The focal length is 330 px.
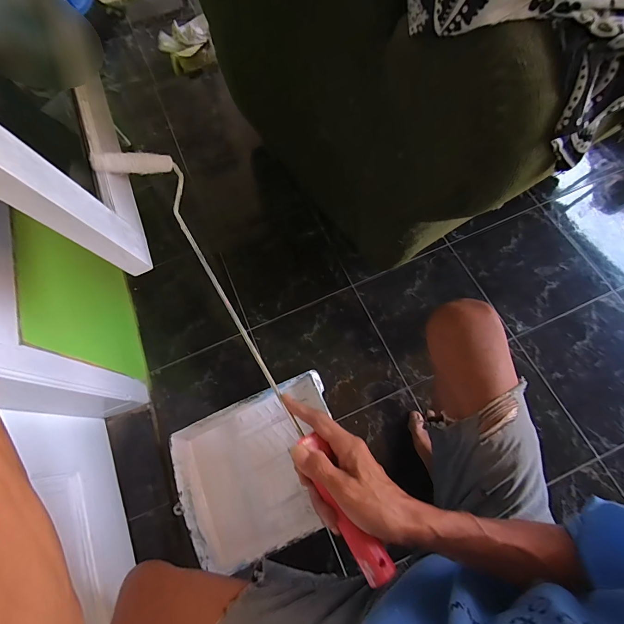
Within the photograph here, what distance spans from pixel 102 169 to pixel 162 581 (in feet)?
1.82

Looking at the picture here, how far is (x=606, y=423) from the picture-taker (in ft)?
2.43

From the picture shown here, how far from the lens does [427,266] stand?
92.4cm

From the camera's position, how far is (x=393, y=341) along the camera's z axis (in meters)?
0.85

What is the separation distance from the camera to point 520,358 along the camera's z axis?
0.82 meters

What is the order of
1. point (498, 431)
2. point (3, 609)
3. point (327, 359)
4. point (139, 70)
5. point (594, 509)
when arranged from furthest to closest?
point (139, 70)
point (327, 359)
point (498, 431)
point (594, 509)
point (3, 609)

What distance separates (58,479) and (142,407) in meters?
0.22

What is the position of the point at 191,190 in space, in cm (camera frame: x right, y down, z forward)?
(-43.8, -44.1, 120.9)

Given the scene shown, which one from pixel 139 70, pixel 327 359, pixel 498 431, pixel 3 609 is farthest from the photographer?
pixel 139 70

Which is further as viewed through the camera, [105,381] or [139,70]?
[139,70]

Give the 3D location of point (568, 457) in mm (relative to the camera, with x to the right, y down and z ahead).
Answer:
(553, 315, 720)

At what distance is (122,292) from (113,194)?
0.47 metres

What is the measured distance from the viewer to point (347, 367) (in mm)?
830

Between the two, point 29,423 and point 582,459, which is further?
point 582,459

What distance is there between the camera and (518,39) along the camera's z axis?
320 mm

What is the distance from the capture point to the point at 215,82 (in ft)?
4.25

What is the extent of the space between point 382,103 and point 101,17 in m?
1.99

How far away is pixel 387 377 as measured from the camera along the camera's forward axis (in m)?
0.81

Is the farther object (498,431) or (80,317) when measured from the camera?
(80,317)

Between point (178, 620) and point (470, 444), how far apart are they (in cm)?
43.7

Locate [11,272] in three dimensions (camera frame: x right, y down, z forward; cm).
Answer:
(-48.8, -6.3, 54.2)

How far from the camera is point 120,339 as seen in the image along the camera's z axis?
80.0cm

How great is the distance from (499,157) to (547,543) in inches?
15.61
